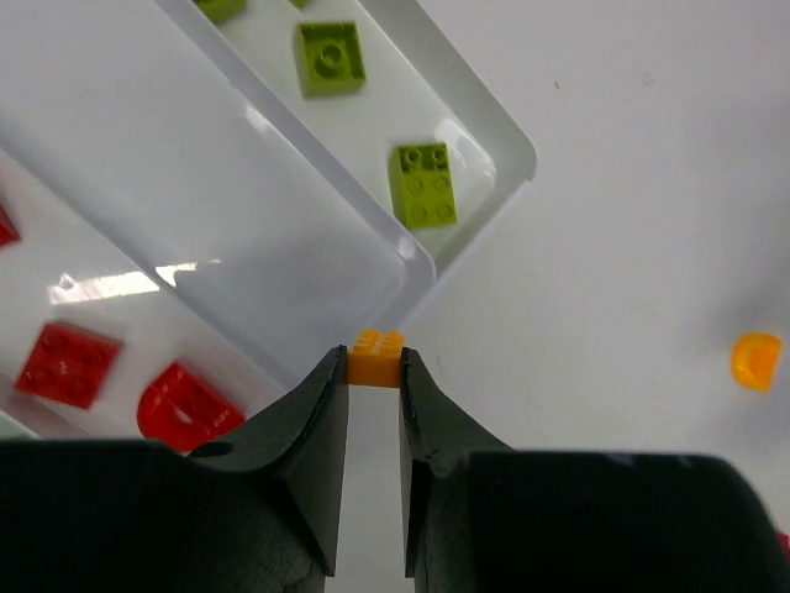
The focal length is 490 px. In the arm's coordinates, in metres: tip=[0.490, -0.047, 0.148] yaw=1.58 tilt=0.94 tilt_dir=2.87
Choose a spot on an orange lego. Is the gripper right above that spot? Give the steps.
Orange lego: at (374, 355)
Going straight down, the gripper lands at: (374, 356)
Error right in the image ≈ -0.003 m
Error up in the image ≈ 0.002 m
Image right, in the arm's axes = (cos(yaw), sin(yaw)) = (cos(1.58), sin(1.58)) = (-0.009, 1.000)
Image up, in the arm's axes = (-sin(yaw), cos(yaw)) = (-1.000, -0.009)
Move = error right × image right + error up × image up = -0.003 × (-0.009, 1.000) + 0.002 × (-1.000, -0.009) = (-0.002, -0.003) m
Goal = tip + move = (0.490, -0.047) + (-0.002, -0.003) = (0.488, -0.050) m
Length of the move = √((-0.002)² + (-0.003)²) = 0.004 m
Lined up (within 0.02 m)? 0.004 < 0.02, so yes
